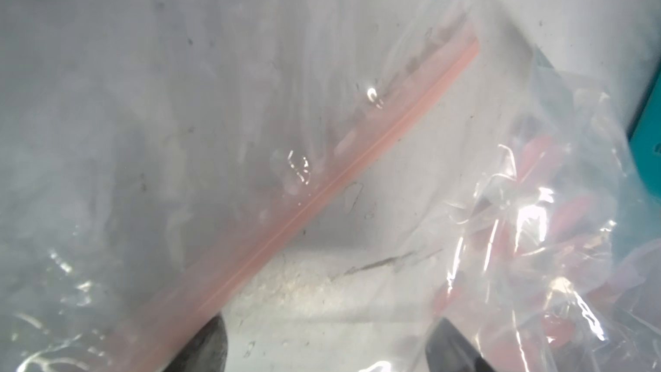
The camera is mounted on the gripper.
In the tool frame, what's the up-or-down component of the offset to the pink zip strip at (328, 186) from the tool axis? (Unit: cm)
4 cm up

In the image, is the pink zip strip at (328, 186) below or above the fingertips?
Above

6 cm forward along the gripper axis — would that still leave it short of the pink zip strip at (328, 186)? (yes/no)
No

